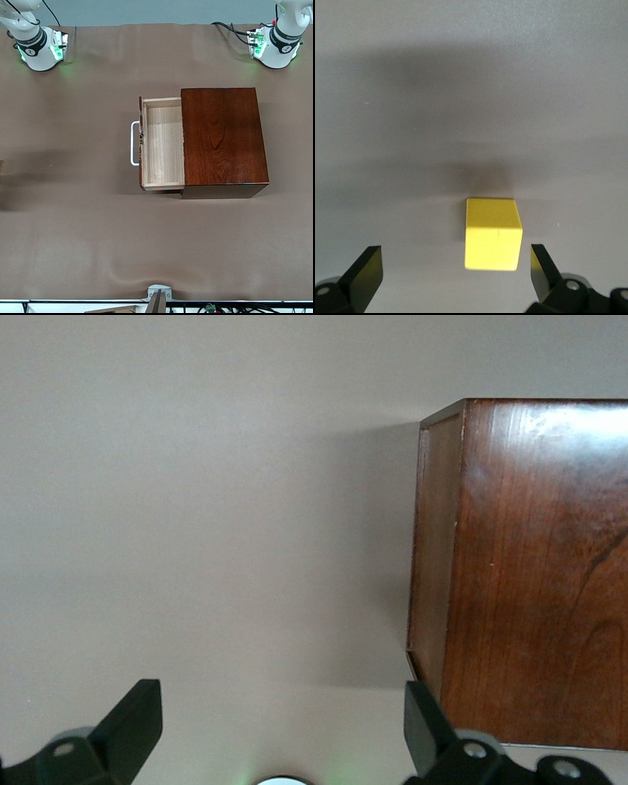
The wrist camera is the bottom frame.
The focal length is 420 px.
Operator: Given 70 cm, is the mahogany box at (x=529, y=574) nearer the camera than that?
Robot: yes
Operator: Tell me the distance from the viewpoint to point (x=99, y=473).
Robot: 61.4 cm
Operator: Estimate depth: point (x=20, y=735).
Robot: 71.4 cm
Operator: what is distance between point (x=105, y=339) and the mahogany box at (x=529, y=574)
Robot: 62.0 cm
Operator: Could you work out the distance between point (x=307, y=603) and point (x=375, y=683)?
Robot: 16.9 cm
Operator: Which has more distance from the camera: point (x=456, y=568) or point (x=617, y=384)?
Robot: point (x=617, y=384)
Operator: Is the gap between the camera and point (x=375, y=683) smaller than 100 cm?
Robot: yes
Operator: If you measured straight from point (x=20, y=735) to point (x=99, y=473) with a ruler, what would you get?
Robot: 49.1 cm
